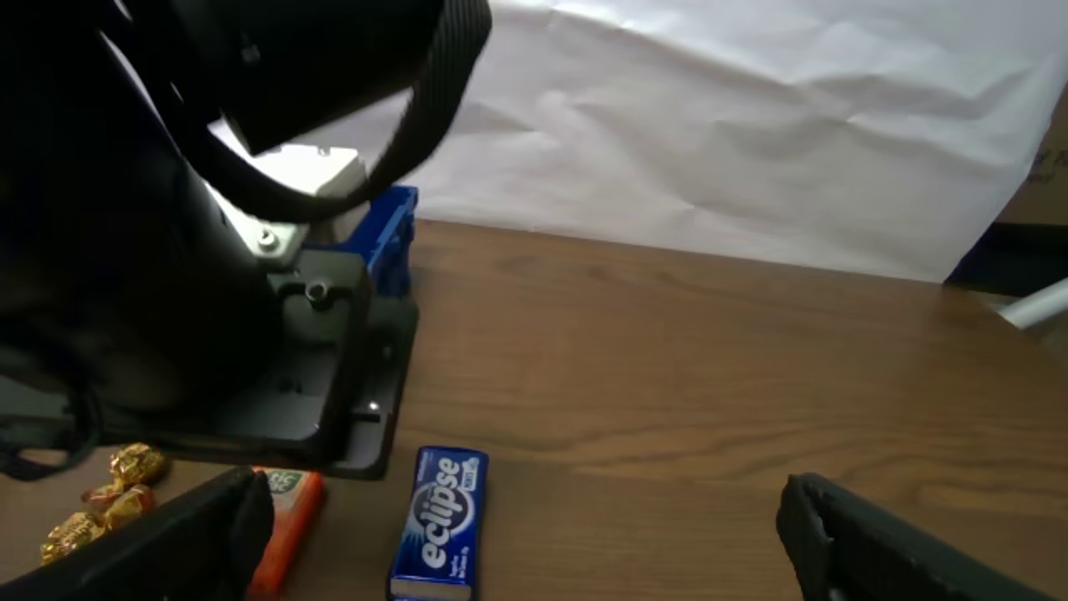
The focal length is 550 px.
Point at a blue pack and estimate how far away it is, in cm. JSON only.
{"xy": [436, 561], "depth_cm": 24.2}
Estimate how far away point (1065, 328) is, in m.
0.765
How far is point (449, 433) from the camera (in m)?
0.340
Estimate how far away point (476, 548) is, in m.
0.251
